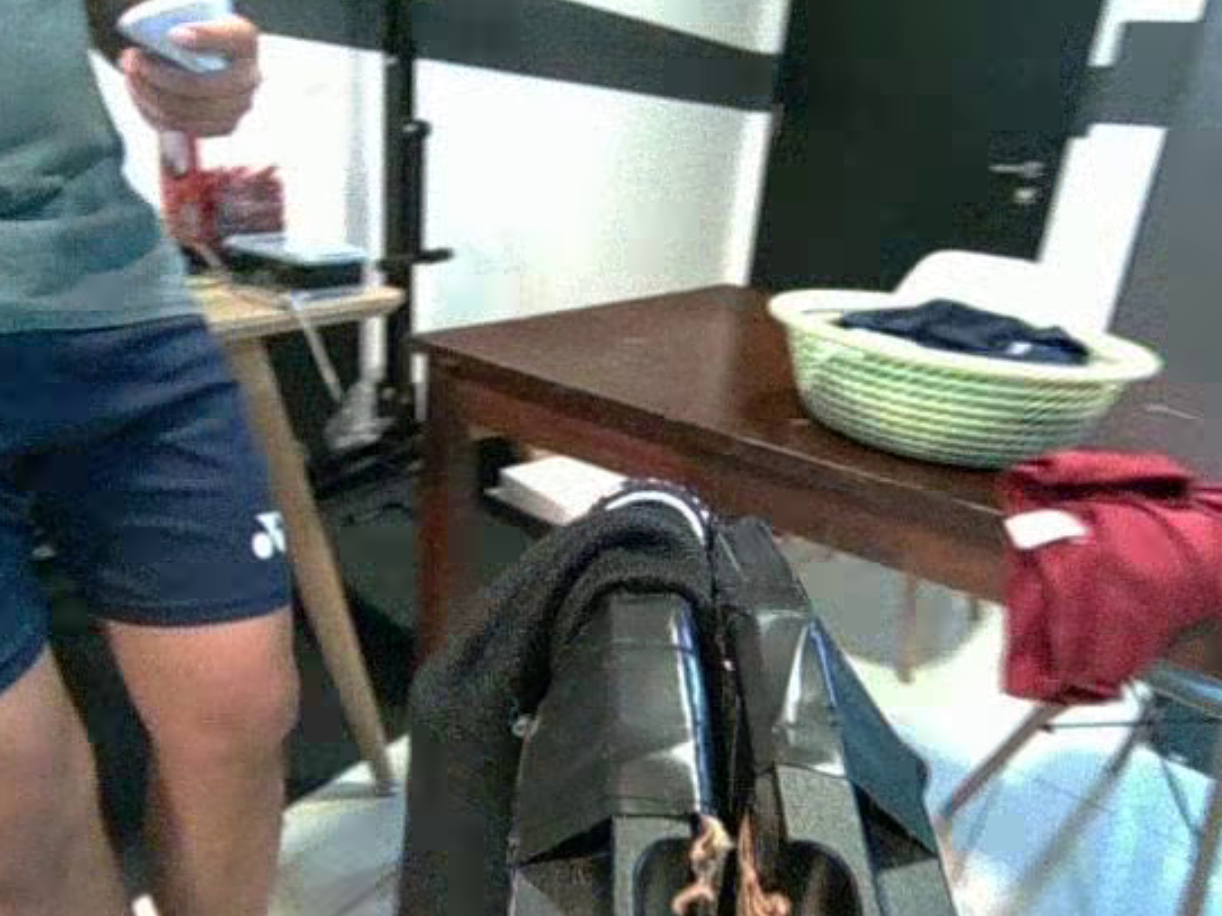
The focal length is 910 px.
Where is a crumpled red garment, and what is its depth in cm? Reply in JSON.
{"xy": [1135, 568], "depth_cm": 51.5}
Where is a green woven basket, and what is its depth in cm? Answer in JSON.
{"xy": [955, 401], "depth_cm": 60.5}
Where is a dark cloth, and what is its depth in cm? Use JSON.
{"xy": [473, 770], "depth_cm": 9.8}
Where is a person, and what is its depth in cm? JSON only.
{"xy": [30, 363], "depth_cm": 54.3}
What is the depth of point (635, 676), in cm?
7.3
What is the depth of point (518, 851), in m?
0.070
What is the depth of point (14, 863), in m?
0.588
